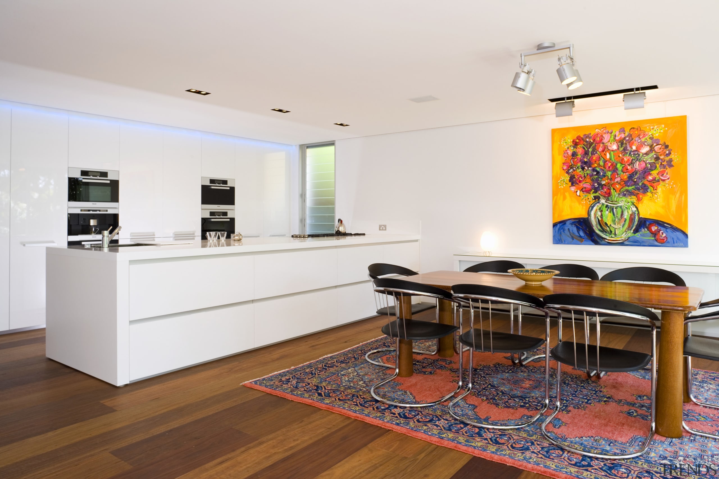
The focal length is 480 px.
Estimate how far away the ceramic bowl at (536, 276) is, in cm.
349.2
